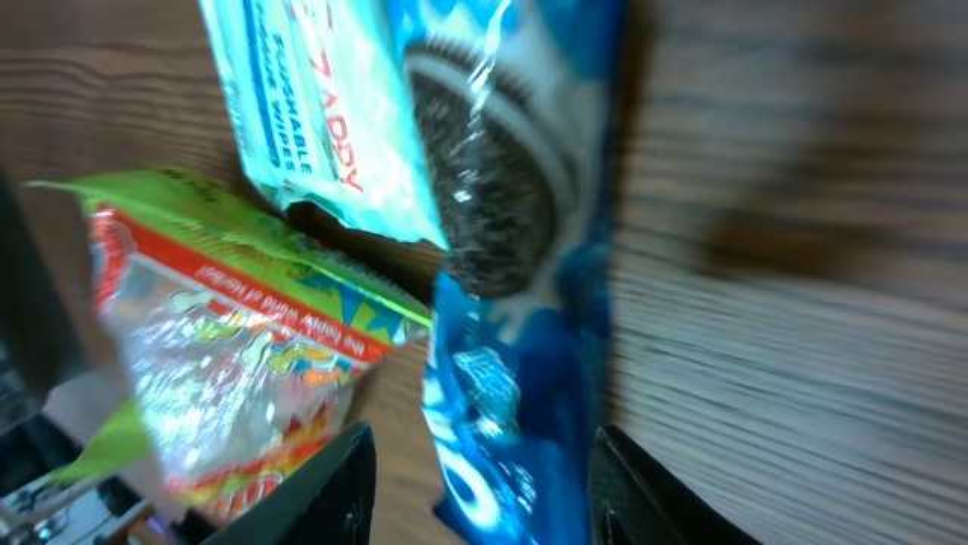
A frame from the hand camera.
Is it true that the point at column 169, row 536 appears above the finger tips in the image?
No.
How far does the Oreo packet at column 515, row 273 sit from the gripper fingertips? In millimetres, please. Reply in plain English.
Measured at the fingertips, my distance to the Oreo packet at column 515, row 273 is 35 millimetres.
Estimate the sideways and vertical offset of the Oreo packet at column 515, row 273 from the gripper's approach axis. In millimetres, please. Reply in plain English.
The sideways and vertical offset from the gripper's axis to the Oreo packet at column 515, row 273 is 7 millimetres to the right and 31 millimetres up.
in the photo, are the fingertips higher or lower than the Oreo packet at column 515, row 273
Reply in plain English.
In the photo, the fingertips appear lower than the Oreo packet at column 515, row 273.
